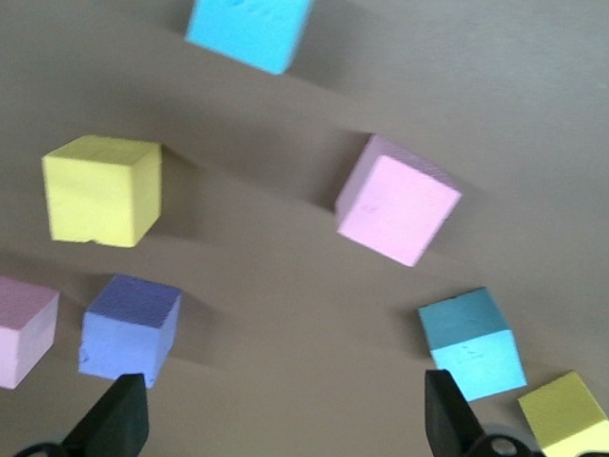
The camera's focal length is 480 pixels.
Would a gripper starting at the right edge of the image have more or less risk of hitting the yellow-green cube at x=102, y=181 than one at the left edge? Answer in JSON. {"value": "less"}
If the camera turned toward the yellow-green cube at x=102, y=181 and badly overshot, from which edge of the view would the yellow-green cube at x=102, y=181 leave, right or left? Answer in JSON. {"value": "right"}
